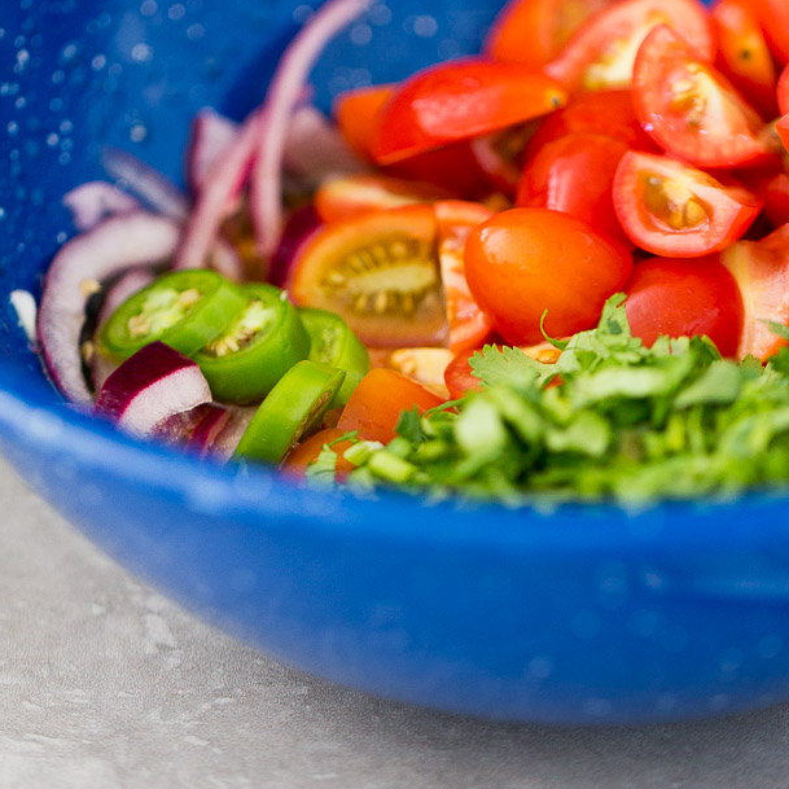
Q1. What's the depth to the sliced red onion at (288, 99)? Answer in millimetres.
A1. 429

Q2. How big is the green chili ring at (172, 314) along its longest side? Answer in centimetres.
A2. 2.2

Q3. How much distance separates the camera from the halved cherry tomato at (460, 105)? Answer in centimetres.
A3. 38.9

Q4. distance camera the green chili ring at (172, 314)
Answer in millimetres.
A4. 379

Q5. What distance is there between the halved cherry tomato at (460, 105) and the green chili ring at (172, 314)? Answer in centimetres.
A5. 5.2

